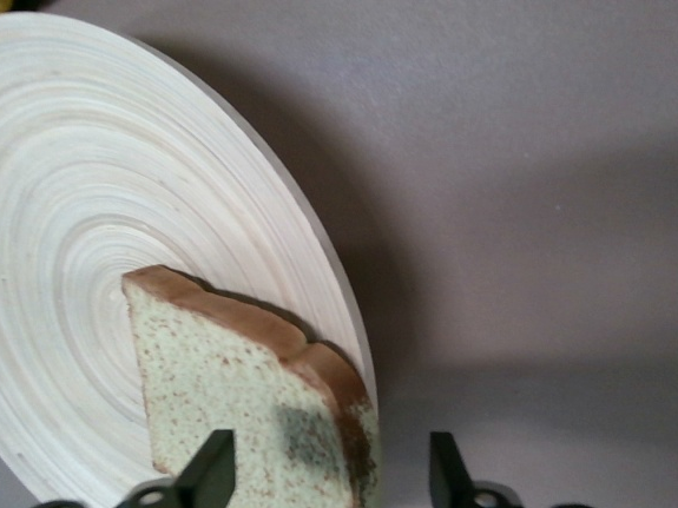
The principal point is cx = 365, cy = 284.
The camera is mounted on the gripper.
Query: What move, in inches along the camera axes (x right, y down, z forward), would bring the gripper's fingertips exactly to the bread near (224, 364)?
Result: -1.9, -1.0, 1.1
